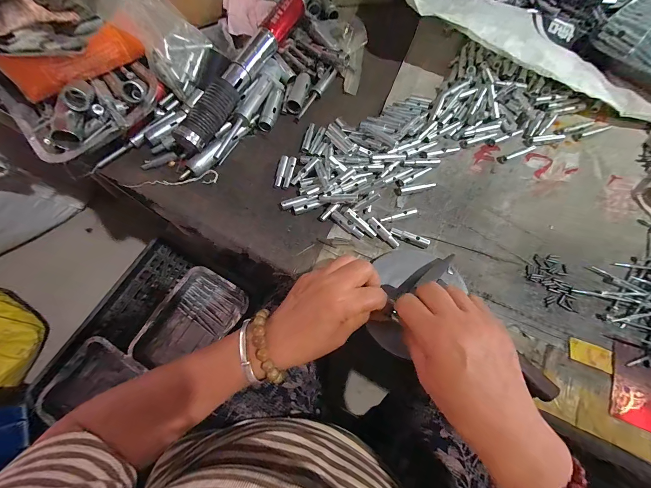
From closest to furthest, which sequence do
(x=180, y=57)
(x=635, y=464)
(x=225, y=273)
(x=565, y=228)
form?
1. (x=635, y=464)
2. (x=565, y=228)
3. (x=180, y=57)
4. (x=225, y=273)

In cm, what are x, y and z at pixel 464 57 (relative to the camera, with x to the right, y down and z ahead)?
(23.2, -31.0, 46.0)

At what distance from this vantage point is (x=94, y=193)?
41.19 inches

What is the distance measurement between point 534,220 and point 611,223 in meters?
0.10

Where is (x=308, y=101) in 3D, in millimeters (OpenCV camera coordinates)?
(-27, -228, 443)

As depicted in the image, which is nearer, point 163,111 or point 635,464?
point 635,464

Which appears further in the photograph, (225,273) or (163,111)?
(225,273)

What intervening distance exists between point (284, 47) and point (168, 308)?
0.61 metres

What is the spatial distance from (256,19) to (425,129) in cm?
33.0

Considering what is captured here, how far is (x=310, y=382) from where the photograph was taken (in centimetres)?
43.1

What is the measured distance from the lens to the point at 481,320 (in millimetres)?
235

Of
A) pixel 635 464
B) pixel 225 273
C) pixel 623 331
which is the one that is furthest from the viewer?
pixel 225 273

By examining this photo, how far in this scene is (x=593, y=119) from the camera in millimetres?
426

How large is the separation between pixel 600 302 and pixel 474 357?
242 mm

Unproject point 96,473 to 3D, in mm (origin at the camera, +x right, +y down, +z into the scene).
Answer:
(-193, 194, 234)

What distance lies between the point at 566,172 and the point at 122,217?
1.50 meters

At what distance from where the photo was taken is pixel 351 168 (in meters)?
0.37

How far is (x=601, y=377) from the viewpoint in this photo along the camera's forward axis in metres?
0.30

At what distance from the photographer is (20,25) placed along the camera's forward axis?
32.4 cm

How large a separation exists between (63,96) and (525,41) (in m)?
0.66

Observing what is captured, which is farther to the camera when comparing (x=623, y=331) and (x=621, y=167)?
(x=621, y=167)

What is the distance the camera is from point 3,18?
1.059 ft

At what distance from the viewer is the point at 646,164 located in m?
0.40
